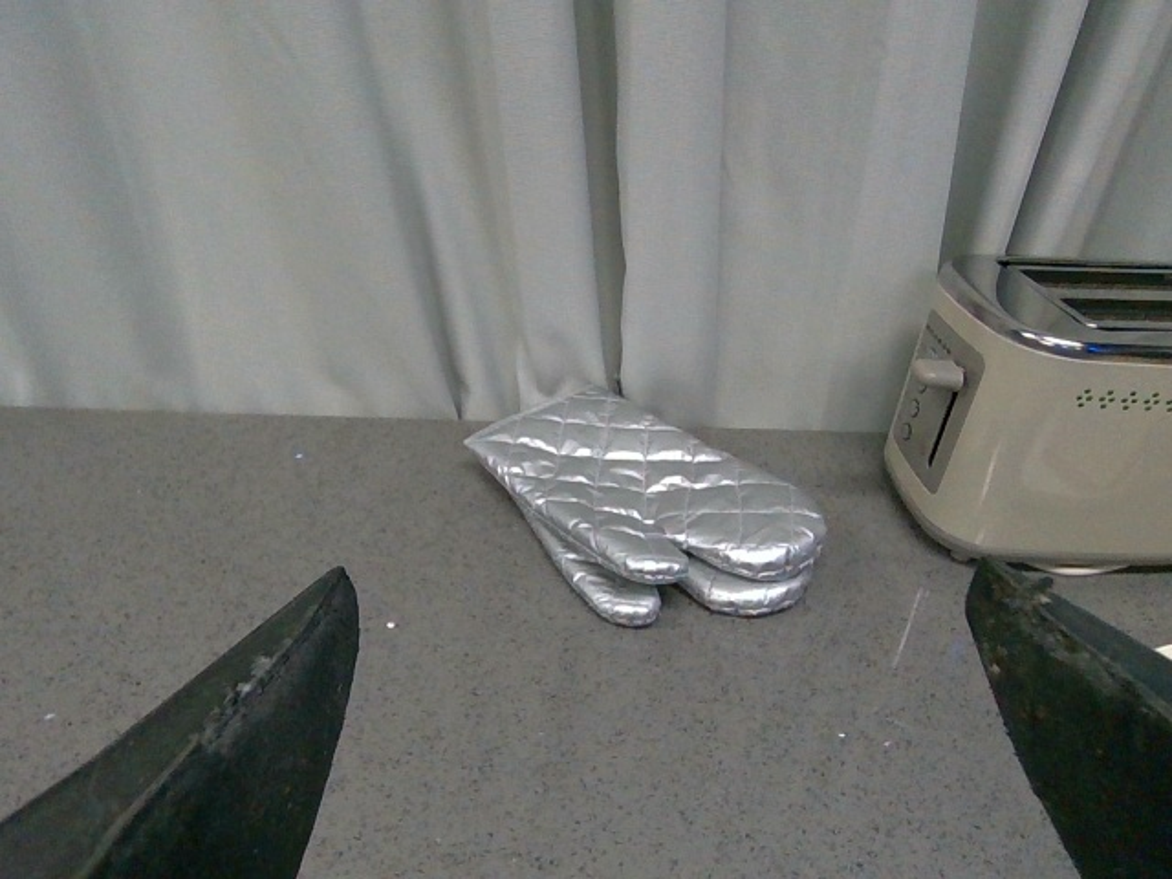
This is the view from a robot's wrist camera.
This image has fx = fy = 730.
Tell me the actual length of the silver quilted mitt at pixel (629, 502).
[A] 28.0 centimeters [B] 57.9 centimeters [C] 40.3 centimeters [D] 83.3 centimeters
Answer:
A
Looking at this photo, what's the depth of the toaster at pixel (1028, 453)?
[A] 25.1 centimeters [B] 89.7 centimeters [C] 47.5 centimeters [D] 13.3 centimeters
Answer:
C
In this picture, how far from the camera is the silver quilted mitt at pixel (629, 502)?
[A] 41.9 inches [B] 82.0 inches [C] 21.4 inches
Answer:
C
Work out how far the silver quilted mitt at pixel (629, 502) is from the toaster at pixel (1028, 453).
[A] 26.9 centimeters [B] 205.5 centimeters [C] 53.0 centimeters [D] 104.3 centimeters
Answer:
A
